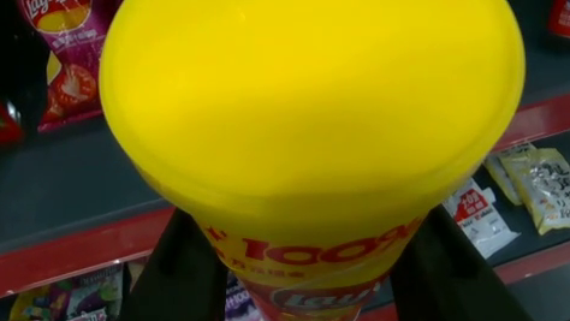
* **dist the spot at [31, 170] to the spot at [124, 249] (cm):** 16
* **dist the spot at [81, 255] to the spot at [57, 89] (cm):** 20
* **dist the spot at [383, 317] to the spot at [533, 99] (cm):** 45
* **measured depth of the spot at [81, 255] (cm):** 35
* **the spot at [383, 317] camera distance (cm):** 69
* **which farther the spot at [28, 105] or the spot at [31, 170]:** spot at [28, 105]
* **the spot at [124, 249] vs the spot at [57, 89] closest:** spot at [124, 249]
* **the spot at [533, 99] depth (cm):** 39
